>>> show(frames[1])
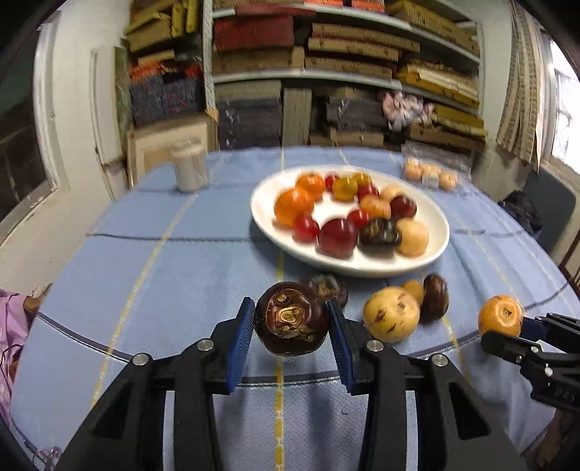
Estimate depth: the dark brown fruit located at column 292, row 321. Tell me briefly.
Somewhere near 4.1 in.
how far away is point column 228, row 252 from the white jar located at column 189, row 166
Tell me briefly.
Somewhere around 8.3 in.
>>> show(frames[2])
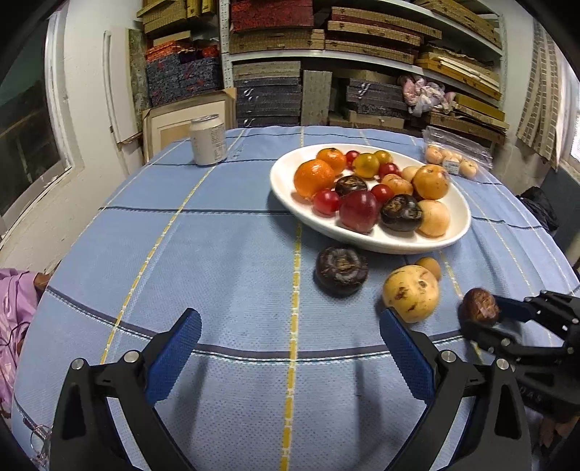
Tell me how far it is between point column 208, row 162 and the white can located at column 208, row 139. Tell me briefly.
Roughly 1.7 in.
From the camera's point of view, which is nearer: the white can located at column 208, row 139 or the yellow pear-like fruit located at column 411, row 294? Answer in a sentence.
It's the yellow pear-like fruit.
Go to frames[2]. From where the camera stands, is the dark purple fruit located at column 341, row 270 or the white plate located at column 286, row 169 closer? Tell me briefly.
Closer: the dark purple fruit
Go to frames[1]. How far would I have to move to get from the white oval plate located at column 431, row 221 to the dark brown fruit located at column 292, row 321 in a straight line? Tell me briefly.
Best guess: 10.2 in.
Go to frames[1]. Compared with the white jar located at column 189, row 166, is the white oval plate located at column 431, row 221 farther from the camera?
No
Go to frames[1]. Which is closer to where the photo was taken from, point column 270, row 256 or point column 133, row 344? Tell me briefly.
Should be point column 133, row 344.
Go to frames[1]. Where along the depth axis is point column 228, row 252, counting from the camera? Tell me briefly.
Maybe 9.7 in.
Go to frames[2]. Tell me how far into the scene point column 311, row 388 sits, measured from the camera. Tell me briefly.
4.8 in from the camera.
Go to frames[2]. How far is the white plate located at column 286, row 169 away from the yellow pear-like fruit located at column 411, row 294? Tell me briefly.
Roughly 8.5 in.
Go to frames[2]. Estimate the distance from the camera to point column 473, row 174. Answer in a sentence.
Its depth is about 14.1 in.
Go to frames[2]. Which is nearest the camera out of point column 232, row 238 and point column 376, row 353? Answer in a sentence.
Point column 376, row 353 sits closer.
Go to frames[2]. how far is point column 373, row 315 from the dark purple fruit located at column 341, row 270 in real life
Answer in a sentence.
It comes to 1.8 in.
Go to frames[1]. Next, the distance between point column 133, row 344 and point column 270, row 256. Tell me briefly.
Best guess: 6.7 in.
